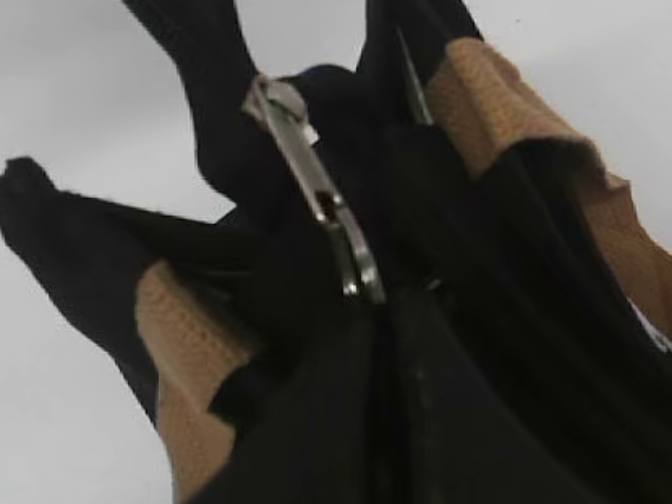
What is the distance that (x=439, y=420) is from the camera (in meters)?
0.09

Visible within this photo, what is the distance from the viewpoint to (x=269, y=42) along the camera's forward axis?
372 millimetres

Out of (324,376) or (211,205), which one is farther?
(211,205)

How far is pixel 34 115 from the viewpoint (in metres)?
0.37

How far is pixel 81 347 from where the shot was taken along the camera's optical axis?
33.8 cm

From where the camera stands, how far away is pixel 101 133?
36.3 centimetres

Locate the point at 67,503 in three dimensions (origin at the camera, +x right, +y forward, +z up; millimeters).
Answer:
(-103, 325, -96)

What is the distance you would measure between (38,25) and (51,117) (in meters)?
0.05

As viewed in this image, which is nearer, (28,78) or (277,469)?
(277,469)

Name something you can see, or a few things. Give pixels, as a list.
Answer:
- zipper (314,185)

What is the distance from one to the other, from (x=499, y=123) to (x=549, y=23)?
0.22 meters

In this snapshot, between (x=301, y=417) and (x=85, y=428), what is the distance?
267mm

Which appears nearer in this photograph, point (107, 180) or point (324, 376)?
point (324, 376)

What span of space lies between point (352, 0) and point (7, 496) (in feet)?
0.84

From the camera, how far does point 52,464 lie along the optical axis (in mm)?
329

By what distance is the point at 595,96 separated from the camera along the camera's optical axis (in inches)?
14.04

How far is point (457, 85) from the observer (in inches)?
7.06

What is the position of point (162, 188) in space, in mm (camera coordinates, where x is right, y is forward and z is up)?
(-76, 356, 28)
